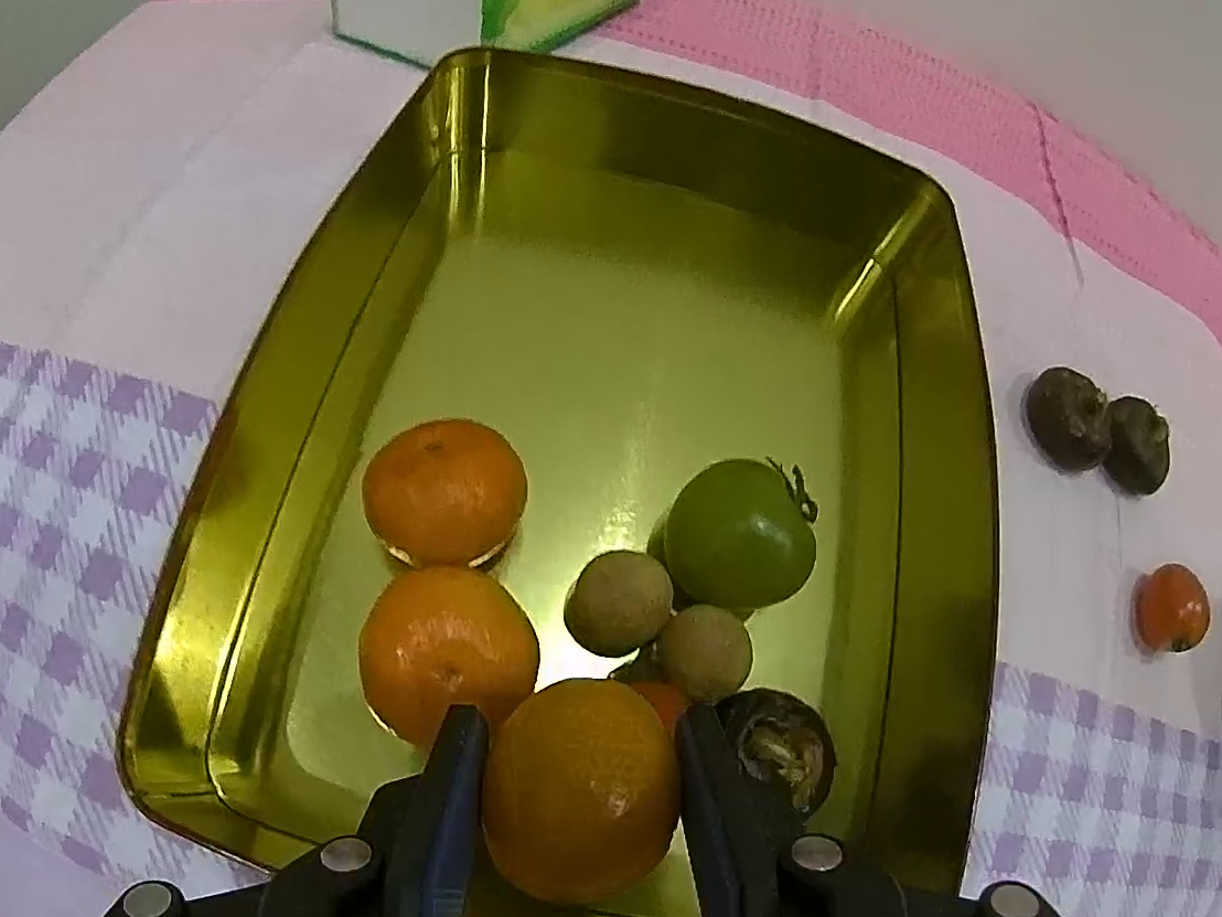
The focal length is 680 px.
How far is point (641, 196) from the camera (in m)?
0.220
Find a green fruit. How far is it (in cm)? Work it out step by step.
Location: (742, 521)
Opposite edges: (738, 610), (742, 459)
Apparent size = √((742 - 738)² + (610 - 459)²) = 151 px
Physical size ≈ 3.6 cm
Depth = focal length · physical size / apparent size = 680 · 3.6 / 151 = 16.2 cm
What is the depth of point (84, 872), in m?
0.135
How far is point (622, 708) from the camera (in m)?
0.109
